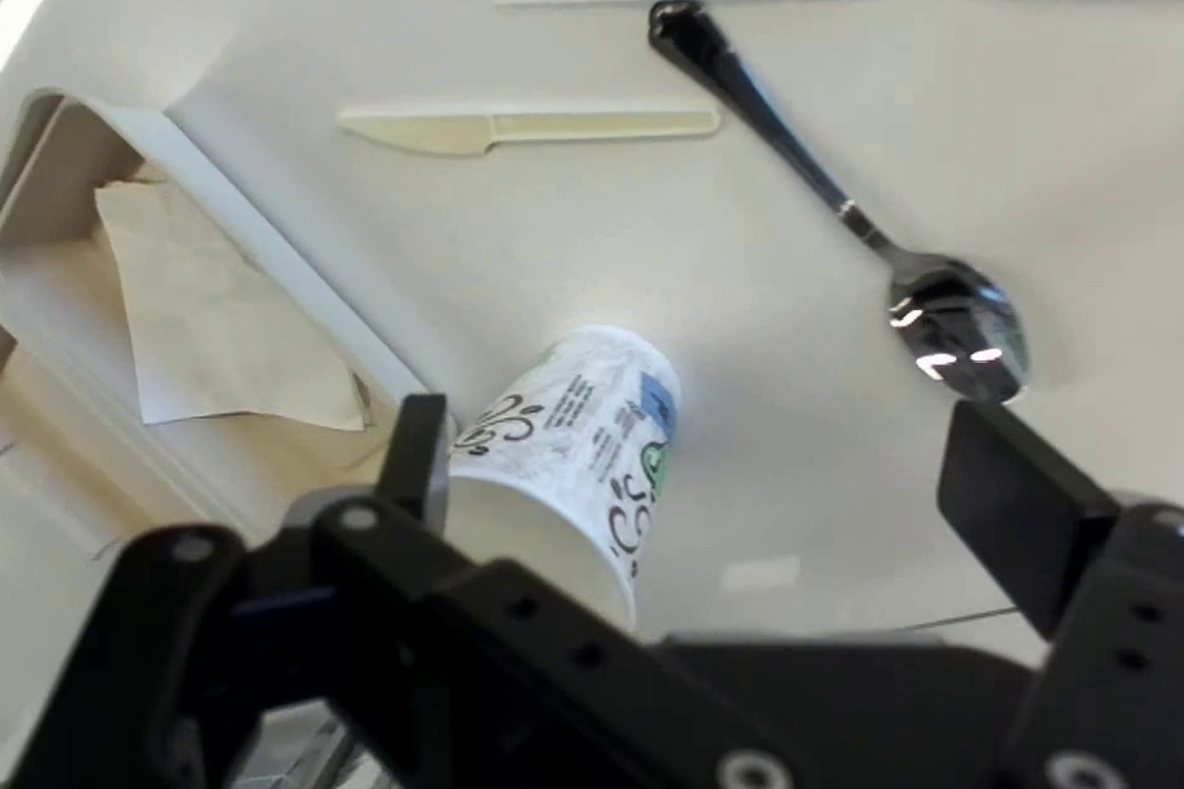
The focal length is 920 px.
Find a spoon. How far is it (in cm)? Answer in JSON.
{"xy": [950, 314], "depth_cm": 29.1}
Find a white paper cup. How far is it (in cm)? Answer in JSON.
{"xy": [558, 456], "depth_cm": 28.9}
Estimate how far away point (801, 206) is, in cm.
31.1
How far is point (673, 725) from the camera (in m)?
0.073
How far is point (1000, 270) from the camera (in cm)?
29.7
